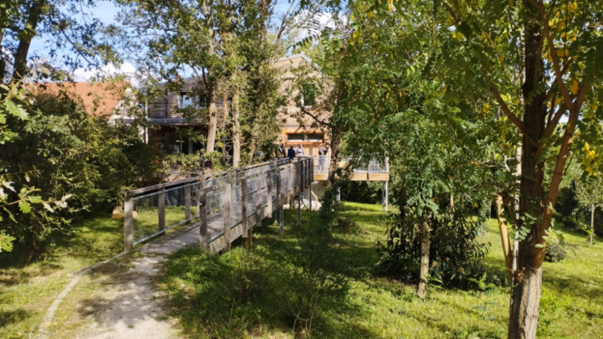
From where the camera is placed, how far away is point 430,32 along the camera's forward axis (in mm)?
5645

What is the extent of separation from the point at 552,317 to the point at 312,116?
39.6ft

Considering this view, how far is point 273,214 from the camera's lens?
1912 centimetres

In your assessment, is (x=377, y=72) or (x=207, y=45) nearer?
(x=377, y=72)

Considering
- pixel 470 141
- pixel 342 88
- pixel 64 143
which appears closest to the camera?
pixel 470 141

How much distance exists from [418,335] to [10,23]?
734cm

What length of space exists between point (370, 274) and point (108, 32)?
449 inches

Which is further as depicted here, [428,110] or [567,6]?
[428,110]

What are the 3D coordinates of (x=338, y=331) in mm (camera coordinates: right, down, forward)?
(542, 2345, 6781)

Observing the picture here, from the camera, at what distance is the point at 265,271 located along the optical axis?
26.4ft

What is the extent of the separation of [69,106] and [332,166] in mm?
10266

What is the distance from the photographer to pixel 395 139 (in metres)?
8.66

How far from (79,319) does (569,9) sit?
5.67 meters

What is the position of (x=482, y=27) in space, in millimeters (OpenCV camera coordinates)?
(1241, -973, 3219)

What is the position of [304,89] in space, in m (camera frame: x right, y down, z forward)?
(0.09, -2.12, 12.49)

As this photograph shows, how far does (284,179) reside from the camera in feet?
47.2

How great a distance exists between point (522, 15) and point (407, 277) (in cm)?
889

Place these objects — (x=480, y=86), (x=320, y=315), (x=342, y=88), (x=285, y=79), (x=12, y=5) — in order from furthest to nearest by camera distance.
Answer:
(x=285, y=79) → (x=342, y=88) → (x=320, y=315) → (x=12, y=5) → (x=480, y=86)

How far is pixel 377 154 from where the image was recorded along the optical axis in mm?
9297

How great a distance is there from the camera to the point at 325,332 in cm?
656

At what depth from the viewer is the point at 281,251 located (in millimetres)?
12820

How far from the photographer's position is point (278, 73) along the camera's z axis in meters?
19.5

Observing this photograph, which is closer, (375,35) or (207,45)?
(375,35)
